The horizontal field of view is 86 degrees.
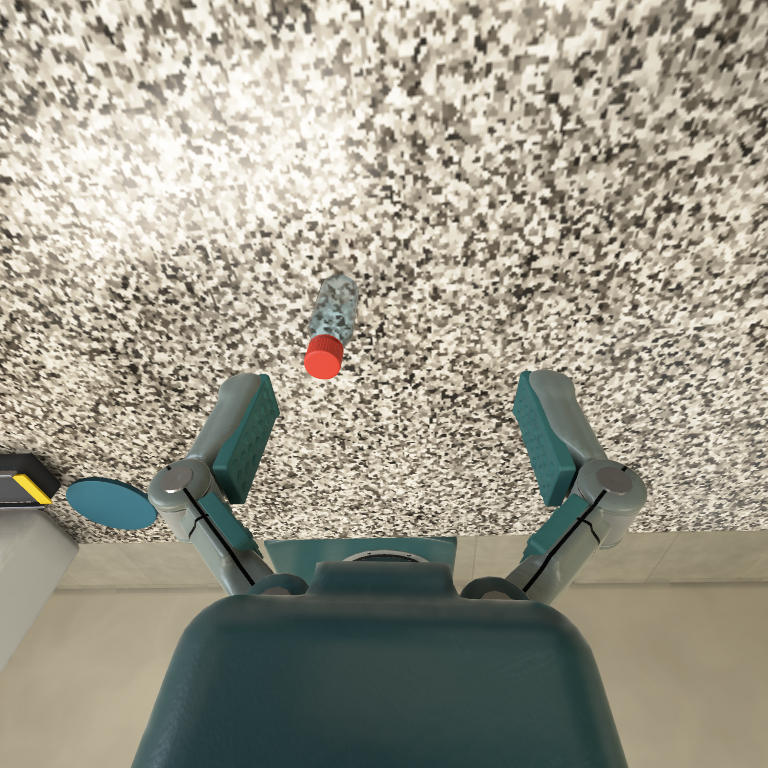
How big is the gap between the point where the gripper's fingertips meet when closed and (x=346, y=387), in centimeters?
25.8

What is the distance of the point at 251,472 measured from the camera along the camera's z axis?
0.105m

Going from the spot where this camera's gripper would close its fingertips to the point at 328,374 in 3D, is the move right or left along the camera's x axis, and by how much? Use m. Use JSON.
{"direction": "left", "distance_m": 0.036}

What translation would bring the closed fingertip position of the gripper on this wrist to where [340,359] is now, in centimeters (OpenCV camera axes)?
(-2.9, -1.6, 12.2)

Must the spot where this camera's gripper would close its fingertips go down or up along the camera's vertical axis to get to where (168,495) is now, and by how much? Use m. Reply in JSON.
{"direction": "down", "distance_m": 0.021}

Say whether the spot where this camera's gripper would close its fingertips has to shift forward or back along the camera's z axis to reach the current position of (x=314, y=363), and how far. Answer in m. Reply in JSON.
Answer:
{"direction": "forward", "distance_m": 0.120}

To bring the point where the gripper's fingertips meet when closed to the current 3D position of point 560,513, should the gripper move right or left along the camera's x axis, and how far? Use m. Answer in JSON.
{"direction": "right", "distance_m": 0.031}

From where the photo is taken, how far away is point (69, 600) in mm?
2624

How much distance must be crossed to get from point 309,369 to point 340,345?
24 millimetres

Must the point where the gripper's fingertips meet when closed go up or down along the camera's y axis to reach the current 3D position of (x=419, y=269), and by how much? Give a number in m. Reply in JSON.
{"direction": "up", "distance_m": 0.086}

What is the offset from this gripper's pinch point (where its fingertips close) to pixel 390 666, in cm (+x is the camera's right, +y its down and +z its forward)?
(-0.2, 3.3, -7.0)

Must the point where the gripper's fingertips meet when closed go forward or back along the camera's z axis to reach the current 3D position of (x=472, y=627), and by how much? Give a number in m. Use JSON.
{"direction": "back", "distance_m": 0.067}

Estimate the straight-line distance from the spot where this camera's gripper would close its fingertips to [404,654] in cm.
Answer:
7.6

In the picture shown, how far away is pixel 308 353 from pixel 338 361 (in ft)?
0.059

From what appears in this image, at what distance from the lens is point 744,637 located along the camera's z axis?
2150 millimetres

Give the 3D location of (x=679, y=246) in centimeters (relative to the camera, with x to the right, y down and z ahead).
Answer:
(20.6, -9.6, 28.5)

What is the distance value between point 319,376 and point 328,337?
0.024 m

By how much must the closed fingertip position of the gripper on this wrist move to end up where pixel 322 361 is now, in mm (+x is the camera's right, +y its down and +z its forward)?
(-39, -15, 119)

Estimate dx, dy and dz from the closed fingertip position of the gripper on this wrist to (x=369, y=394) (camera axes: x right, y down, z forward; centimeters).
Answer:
(-1.6, 0.8, 26.0)

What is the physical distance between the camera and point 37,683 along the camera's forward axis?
2275 mm
